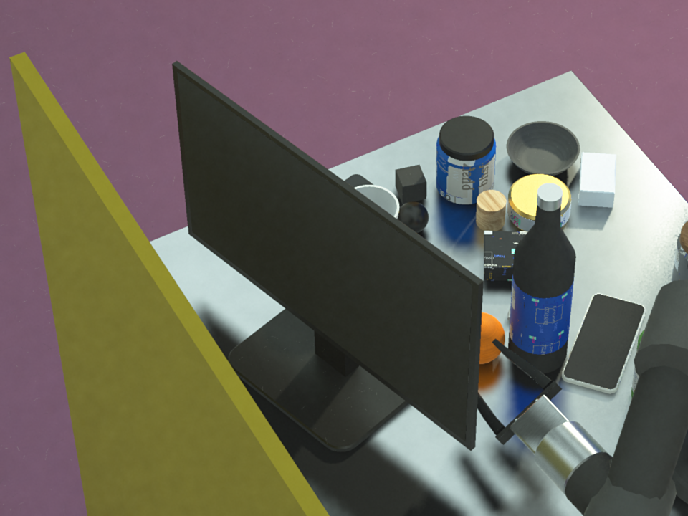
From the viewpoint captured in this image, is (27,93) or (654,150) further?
(654,150)

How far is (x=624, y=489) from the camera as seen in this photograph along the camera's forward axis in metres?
2.64

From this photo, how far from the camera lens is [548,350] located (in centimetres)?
291.0

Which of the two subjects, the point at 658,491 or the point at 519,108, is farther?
the point at 519,108

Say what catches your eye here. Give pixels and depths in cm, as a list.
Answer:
- block (597, 180): 312.2 cm
- phone (603, 343): 296.5 cm

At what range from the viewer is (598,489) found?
266.0 centimetres

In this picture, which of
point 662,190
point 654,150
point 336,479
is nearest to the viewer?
point 336,479

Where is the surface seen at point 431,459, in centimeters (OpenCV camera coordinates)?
(10.8, 25.0, 285.8)

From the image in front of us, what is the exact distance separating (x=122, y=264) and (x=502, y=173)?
72.8cm

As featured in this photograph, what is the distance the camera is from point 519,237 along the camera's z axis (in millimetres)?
3061

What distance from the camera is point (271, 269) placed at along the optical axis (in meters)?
2.89

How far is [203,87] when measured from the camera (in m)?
2.75

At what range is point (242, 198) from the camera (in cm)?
284.1

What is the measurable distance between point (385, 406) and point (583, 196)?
0.44m

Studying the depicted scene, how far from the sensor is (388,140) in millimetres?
4200

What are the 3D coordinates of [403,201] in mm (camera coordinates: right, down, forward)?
(80, -77, 3135)

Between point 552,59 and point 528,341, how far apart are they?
151.6 cm

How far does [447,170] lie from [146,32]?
143.4 centimetres
